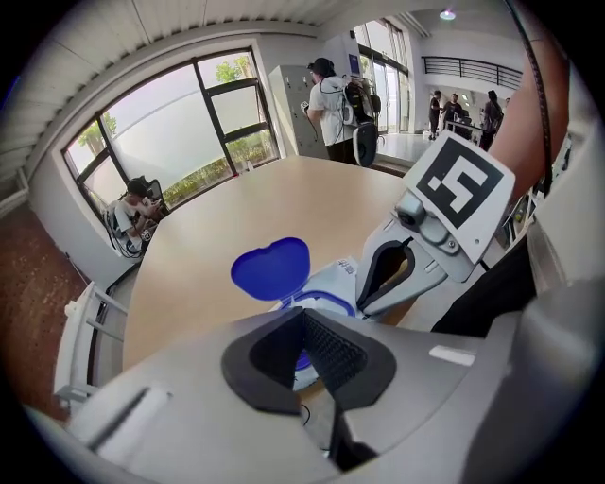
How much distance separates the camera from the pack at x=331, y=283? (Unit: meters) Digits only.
0.19
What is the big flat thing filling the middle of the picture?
It is a table with a light wood-coloured top.
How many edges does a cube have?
A cube has twelve edges.
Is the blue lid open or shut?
The blue lid is open.
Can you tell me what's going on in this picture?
A fisheye view shows gripper jaws at a light wooden table beside a second gripper-like device with a black-and-white marker, with several people around a bright room with large windows.
